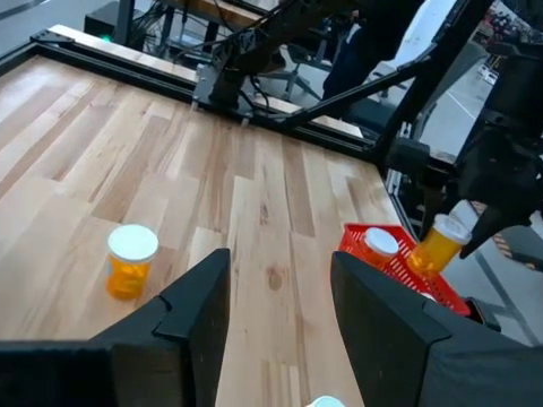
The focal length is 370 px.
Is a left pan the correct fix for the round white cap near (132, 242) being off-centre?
yes
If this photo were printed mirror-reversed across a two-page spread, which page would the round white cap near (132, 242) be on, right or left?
right
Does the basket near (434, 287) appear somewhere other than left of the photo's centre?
yes
